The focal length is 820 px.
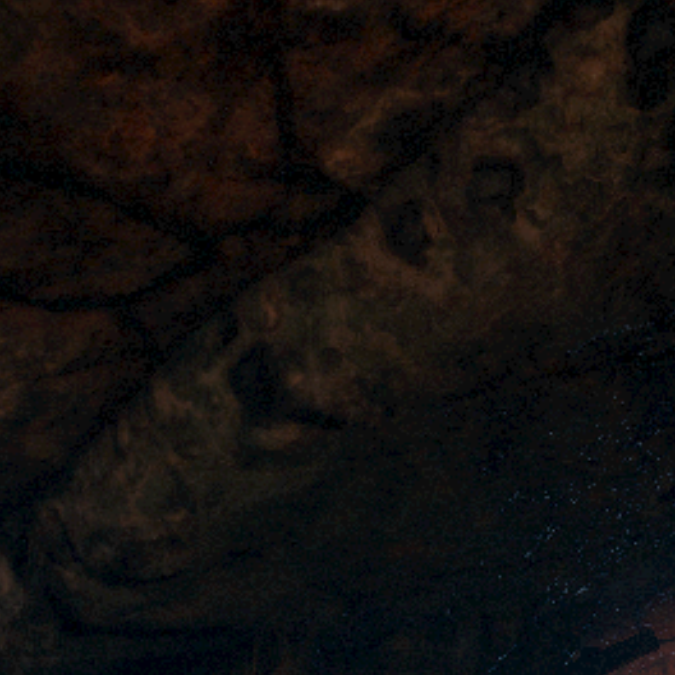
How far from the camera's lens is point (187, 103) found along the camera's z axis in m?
3.71

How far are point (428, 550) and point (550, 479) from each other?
1027mm

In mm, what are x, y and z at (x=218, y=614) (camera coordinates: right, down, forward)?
(-699, 1812, 5845)

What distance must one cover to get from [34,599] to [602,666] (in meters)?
5.37

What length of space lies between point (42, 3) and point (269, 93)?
904 mm

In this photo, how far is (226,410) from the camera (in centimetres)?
480

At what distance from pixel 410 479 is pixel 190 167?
2.33 meters

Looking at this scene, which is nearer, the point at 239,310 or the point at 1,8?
the point at 1,8

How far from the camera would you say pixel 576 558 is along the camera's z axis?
6711 millimetres

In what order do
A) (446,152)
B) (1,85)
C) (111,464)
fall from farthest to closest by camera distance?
1. (111,464)
2. (446,152)
3. (1,85)

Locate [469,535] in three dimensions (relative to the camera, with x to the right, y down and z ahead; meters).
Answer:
(0.99, 1.42, 5.92)

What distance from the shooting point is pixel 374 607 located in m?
6.49

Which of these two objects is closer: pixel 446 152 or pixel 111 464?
pixel 446 152

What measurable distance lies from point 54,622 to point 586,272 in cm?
390

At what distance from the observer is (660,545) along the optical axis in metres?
7.36

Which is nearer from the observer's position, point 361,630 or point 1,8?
point 1,8

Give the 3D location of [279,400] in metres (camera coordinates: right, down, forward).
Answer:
(-0.26, 0.33, 4.65)

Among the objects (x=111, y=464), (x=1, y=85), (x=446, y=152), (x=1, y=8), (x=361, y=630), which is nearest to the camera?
(x=1, y=8)

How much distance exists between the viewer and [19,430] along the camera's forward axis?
5093 mm

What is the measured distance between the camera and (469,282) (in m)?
4.08

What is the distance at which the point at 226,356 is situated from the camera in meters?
4.76

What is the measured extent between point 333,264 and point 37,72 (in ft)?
5.26

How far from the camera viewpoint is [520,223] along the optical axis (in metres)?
3.81
